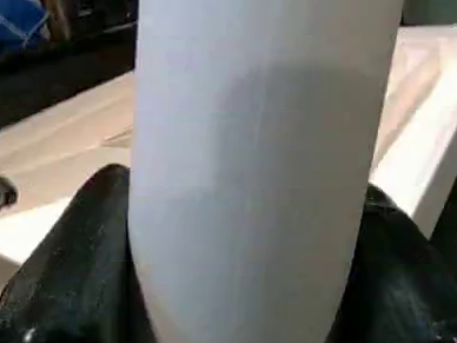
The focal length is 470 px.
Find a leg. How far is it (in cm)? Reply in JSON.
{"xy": [271, 124], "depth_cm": 6.1}
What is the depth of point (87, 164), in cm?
36.6
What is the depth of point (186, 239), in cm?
6.9
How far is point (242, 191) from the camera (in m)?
0.064
